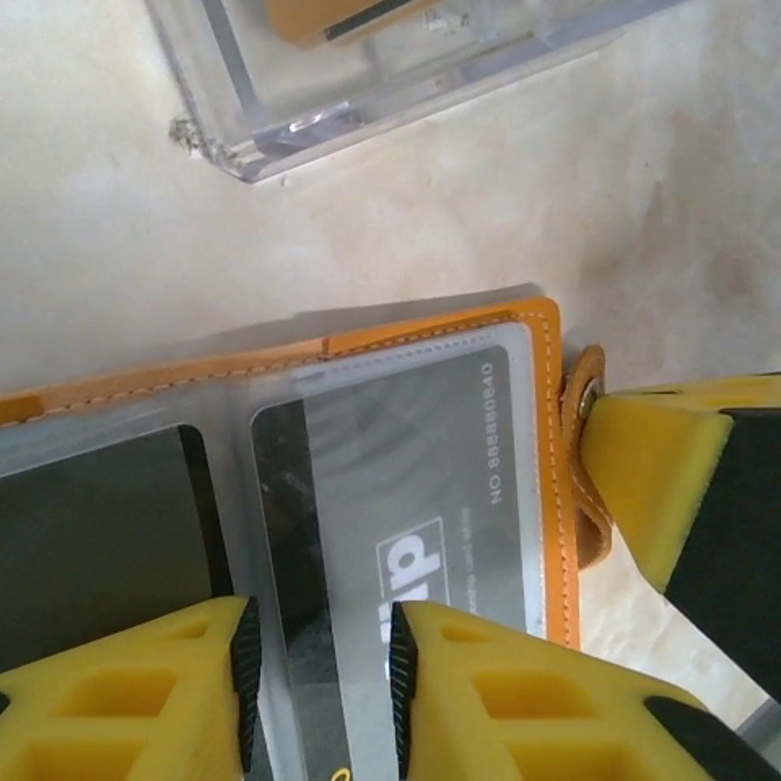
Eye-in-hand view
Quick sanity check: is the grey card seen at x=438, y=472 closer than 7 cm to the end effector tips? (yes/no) yes
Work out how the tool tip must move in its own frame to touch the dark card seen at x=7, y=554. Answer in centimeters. left 4.0 cm, up 2.0 cm, back 0.7 cm
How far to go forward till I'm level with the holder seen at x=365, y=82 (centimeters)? 4.9 cm
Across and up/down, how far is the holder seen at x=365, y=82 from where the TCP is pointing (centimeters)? right 0.6 cm, up 7.2 cm
